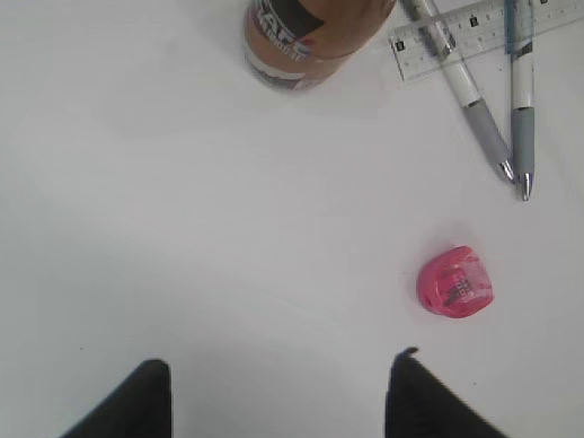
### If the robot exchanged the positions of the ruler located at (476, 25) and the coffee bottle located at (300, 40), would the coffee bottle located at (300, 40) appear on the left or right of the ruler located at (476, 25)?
right

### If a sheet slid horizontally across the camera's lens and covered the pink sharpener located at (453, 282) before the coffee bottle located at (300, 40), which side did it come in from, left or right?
right

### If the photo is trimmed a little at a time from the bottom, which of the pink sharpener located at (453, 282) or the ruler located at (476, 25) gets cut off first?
the pink sharpener

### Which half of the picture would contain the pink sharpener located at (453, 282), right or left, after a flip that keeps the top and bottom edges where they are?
left

